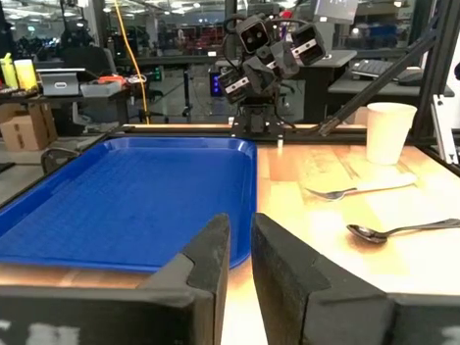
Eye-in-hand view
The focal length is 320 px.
If the spoon at column 370, row 235 were pushed sideways toward the image's middle, would it go left or right? left
If one sentence says the spoon at column 370, row 235 is not left of centre and another says the spoon at column 370, row 235 is not right of centre, which sentence is correct, the second or the first? the first
